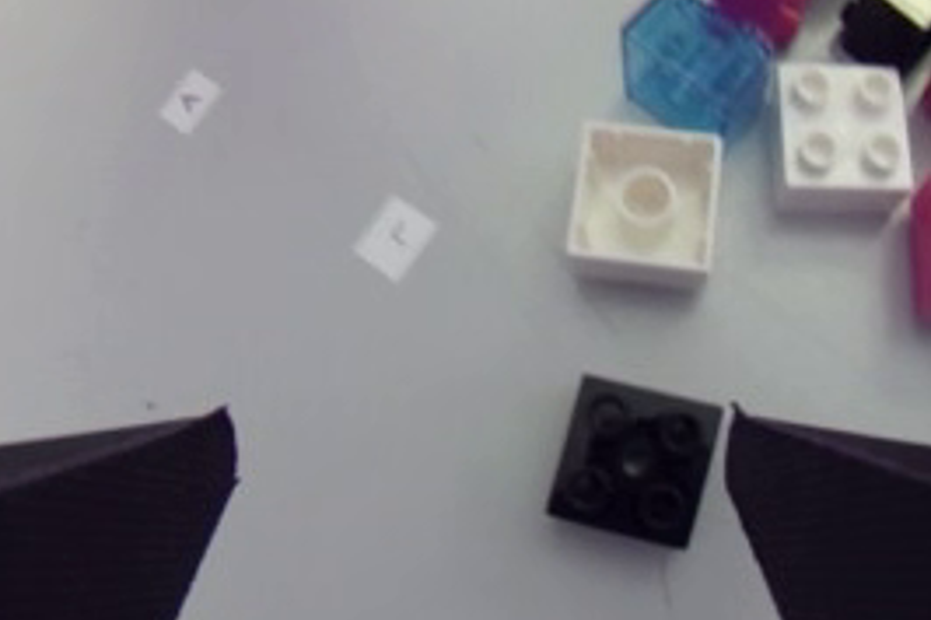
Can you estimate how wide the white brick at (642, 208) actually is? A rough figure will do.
0.03 m

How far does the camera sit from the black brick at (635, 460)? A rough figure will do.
0.16 m

